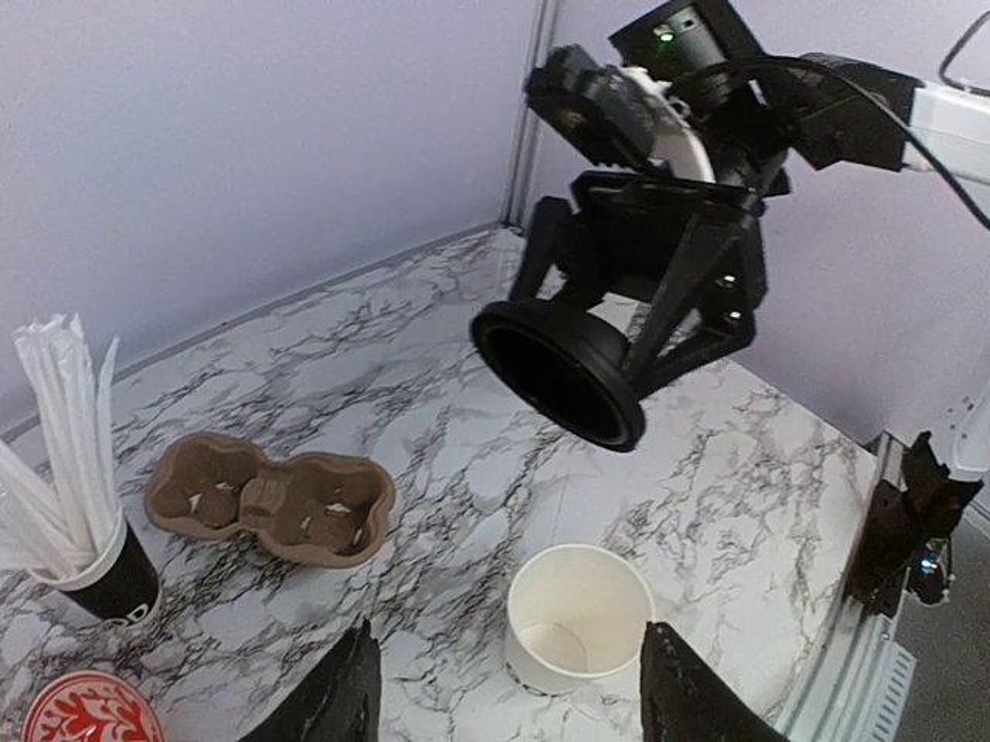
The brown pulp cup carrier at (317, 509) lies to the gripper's left.
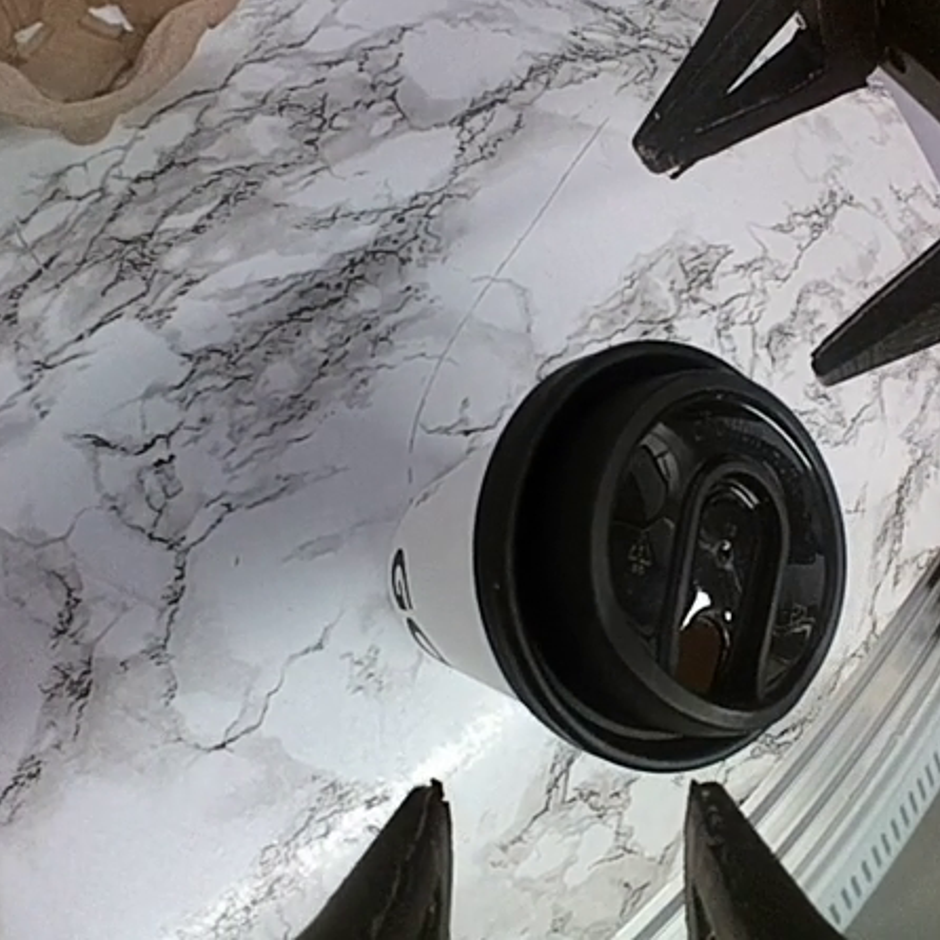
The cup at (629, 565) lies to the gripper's right.
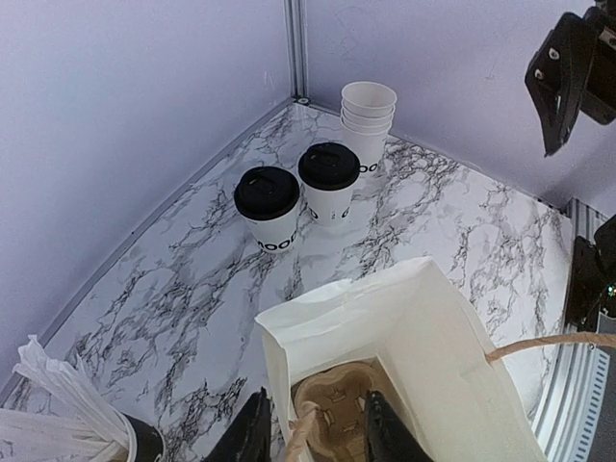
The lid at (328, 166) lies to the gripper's right.
